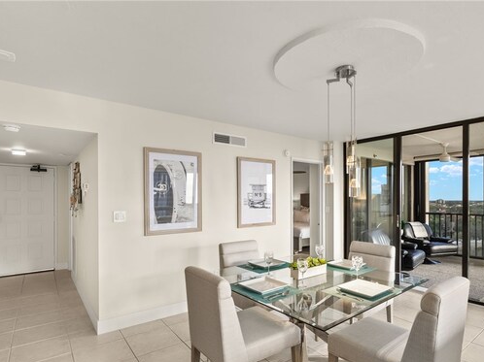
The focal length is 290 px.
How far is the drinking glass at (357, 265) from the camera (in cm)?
257.6
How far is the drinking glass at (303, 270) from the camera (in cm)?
237.9
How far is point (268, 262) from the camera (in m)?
2.823
